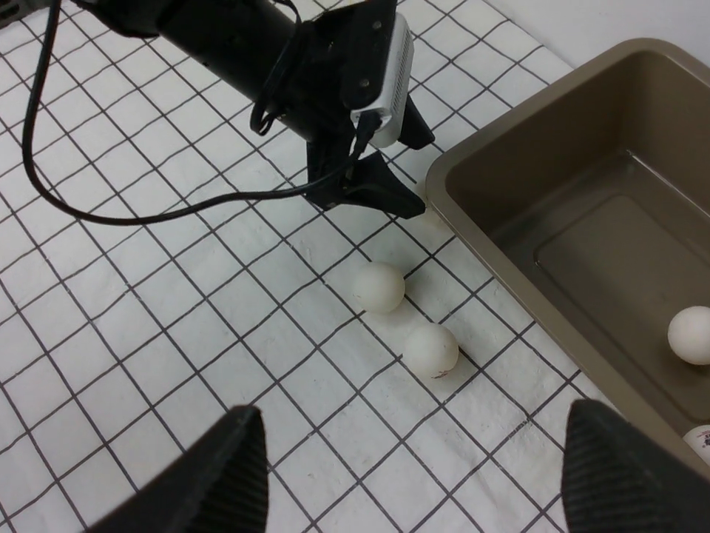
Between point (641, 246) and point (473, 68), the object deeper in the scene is point (473, 68).
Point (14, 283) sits 57.5cm from the camera.
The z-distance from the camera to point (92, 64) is 69.6cm.
